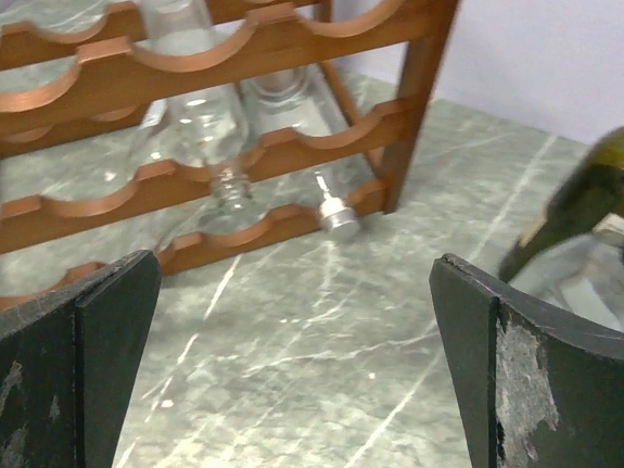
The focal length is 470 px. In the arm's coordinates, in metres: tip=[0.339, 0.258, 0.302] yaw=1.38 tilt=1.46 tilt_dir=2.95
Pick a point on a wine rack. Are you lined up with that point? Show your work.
Wine rack: pixel (355, 28)
Going straight down, the gripper lands at: (303, 422)
Gap right in the image ~ 0.032 m
Gap up in the image ~ 0.188 m
Image right, in the arm's axes = (cos(yaw), sin(yaw)) = (cos(1.38), sin(1.38)) = (0.190, 0.982)
Image up, in the arm's axes = (-sin(yaw), cos(yaw)) = (-0.982, 0.190)
Move = gap right * image right + gap up * image up = 0.032 * (0.190, 0.982) + 0.188 * (-0.982, 0.190) = (-0.179, 0.067) m
Goal = tip + move = (0.339, 0.258) + (-0.179, 0.067) = (0.160, 0.325) m
Length of the move = sqrt((-0.179)**2 + 0.067**2) = 0.191 m
Lined up (within 0.02 m)? 0.191 >= 0.02, so no
